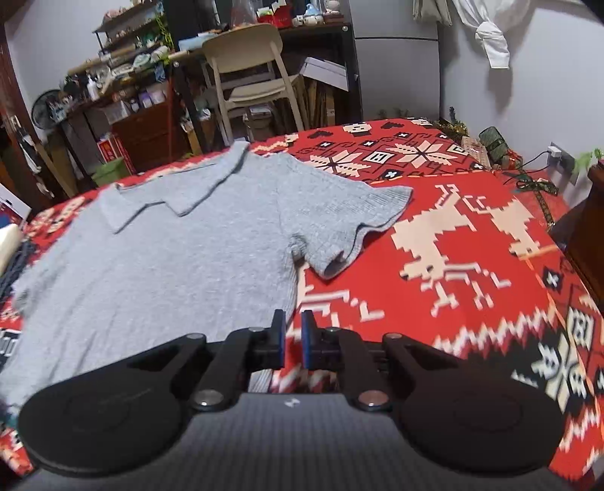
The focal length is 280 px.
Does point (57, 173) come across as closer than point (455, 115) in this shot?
No

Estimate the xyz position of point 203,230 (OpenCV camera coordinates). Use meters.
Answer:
(-0.095, -0.019, 0.294)

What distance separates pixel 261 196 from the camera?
318 mm

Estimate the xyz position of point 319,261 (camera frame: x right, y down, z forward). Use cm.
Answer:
(2.1, 1.0, 21.1)

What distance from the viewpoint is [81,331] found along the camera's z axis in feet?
0.707

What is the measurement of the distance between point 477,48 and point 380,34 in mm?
511

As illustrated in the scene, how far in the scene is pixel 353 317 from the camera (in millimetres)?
190

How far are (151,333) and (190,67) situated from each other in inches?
70.09

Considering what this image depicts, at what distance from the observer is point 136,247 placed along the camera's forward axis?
0.981 ft

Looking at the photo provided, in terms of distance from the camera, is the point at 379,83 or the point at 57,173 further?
the point at 57,173

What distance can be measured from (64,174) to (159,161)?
1.225 m

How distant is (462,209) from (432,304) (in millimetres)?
124

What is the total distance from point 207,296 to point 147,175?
37.7cm

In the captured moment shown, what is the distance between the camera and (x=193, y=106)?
1.384m

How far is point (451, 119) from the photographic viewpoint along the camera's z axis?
1.366 meters

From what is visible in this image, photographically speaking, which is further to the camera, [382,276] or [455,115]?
[455,115]

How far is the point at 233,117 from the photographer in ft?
5.713

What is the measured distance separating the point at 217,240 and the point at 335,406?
0.241 m

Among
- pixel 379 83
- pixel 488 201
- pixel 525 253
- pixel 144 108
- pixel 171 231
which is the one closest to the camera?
pixel 525 253

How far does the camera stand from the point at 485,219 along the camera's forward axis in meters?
0.228

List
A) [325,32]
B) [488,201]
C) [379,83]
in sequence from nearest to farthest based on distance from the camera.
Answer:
[488,201] < [325,32] < [379,83]

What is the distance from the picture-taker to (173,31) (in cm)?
112.4

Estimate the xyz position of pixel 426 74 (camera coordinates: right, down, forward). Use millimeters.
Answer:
(760, -970, 1220)
